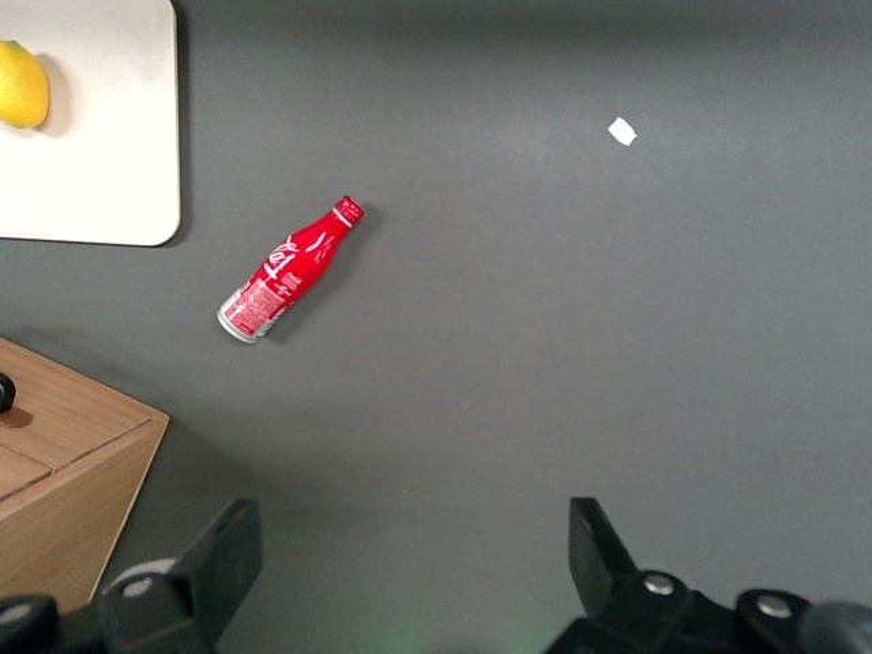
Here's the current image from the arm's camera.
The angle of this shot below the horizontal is 82°.
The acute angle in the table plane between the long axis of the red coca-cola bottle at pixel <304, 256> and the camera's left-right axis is 44°.
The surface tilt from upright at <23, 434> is 1°.
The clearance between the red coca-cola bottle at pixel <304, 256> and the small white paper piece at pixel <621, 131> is 0.278m.
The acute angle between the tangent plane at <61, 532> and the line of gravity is 0°.
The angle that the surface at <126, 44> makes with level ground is 0°.
